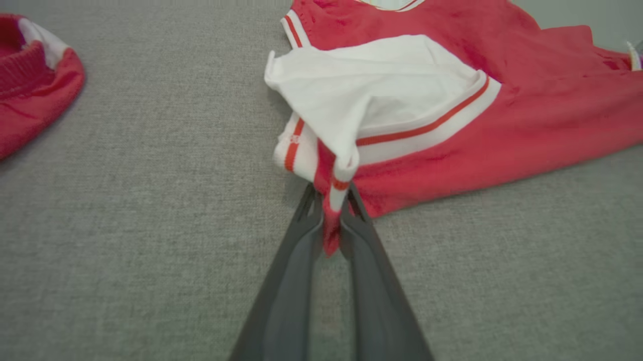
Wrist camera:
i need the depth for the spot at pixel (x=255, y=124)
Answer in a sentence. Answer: The camera is 14.0 cm from the spot at pixel (x=255, y=124).
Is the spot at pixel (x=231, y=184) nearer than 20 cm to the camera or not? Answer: yes
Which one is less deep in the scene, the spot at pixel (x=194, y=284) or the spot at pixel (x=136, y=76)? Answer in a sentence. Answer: The spot at pixel (x=194, y=284) is nearer.
